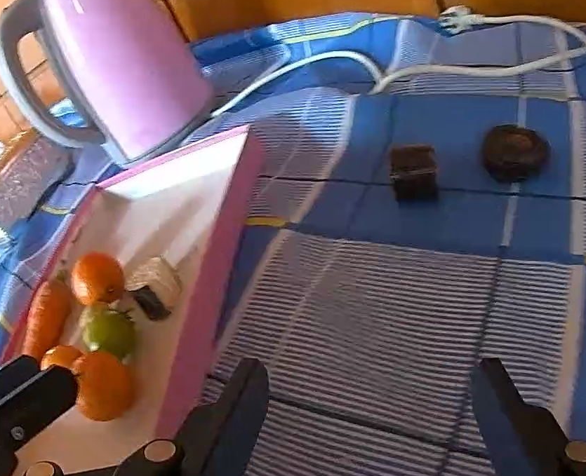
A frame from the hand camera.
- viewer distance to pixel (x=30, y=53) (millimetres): 754
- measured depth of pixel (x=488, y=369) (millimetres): 97
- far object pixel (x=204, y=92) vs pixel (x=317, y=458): pixel (x=204, y=92)
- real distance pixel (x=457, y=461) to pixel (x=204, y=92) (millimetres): 425
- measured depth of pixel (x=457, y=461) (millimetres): 139
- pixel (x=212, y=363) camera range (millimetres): 221
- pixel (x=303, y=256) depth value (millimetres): 251
